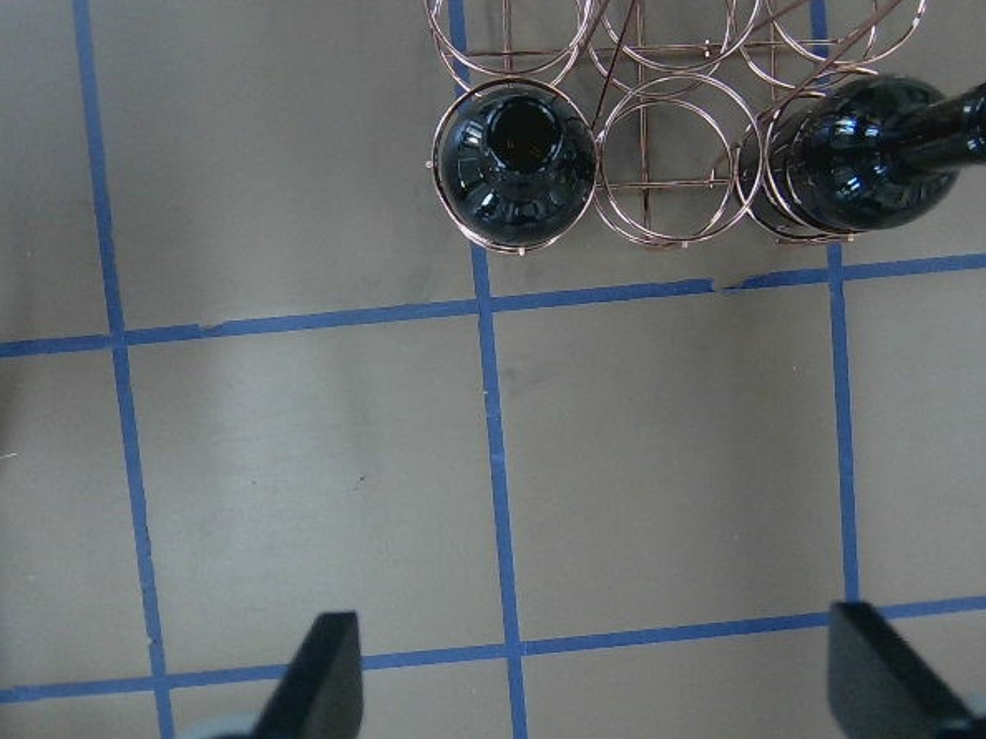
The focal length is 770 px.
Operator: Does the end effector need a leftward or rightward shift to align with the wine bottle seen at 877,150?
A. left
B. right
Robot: B
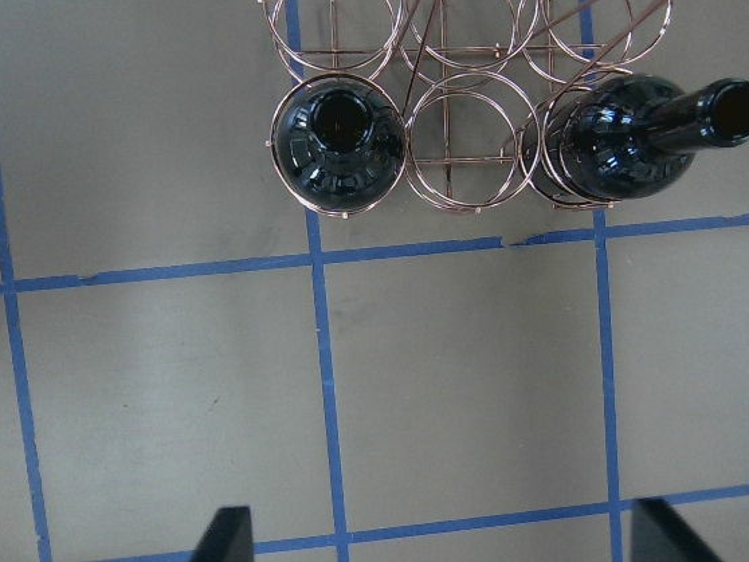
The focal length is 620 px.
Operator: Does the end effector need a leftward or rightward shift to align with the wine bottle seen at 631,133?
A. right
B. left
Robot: A
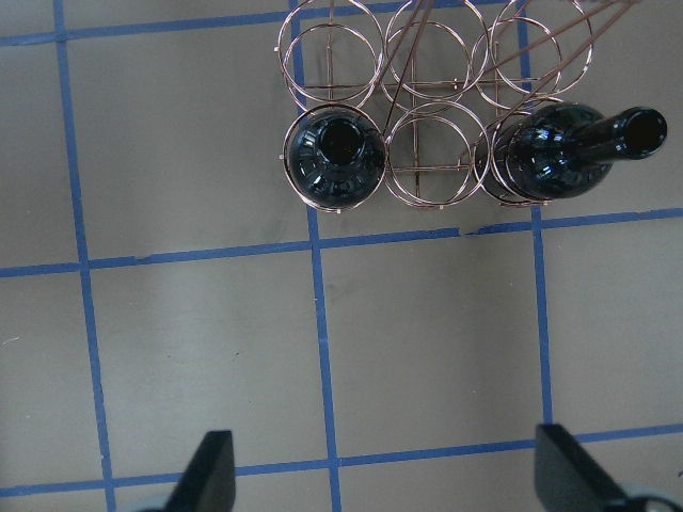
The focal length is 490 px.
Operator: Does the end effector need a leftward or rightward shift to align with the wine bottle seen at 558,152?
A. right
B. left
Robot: A
